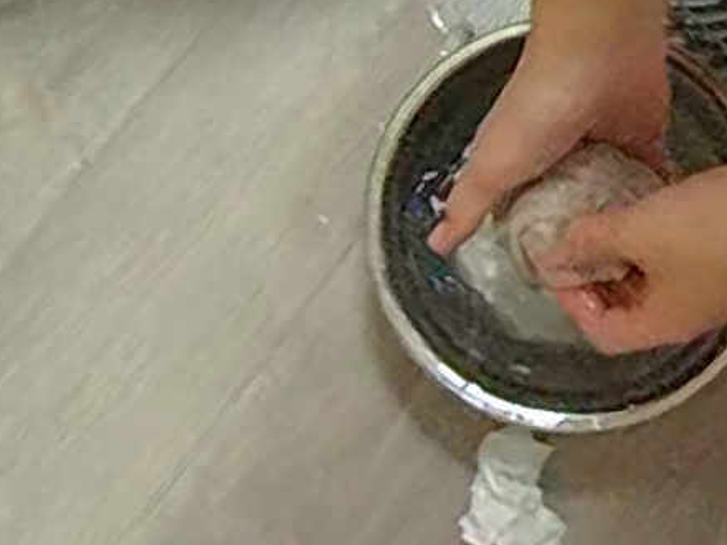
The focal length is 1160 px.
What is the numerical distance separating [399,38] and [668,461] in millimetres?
272

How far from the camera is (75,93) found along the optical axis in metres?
0.67

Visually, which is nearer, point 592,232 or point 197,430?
point 592,232

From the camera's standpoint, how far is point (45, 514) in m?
0.66

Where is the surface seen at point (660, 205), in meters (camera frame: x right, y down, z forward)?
(0.110, -0.024, 0.421)

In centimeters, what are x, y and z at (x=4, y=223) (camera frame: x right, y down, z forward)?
(-19.1, -2.9, 67.4)

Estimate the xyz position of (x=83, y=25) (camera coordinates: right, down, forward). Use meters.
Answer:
(-0.155, -0.140, 0.672)

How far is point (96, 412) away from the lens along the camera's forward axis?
661 mm

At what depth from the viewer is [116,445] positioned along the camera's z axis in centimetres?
65.7

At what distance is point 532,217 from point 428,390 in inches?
7.22

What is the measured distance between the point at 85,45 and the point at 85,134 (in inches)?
1.99

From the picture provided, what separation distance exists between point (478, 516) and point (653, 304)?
0.633 ft

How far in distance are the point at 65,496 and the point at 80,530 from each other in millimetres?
20

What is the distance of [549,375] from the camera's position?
0.55 metres

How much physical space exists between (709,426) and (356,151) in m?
0.24

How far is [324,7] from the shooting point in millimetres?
645

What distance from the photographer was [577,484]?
61.8 cm

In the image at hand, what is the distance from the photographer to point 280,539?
642 mm

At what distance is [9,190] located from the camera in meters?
0.67
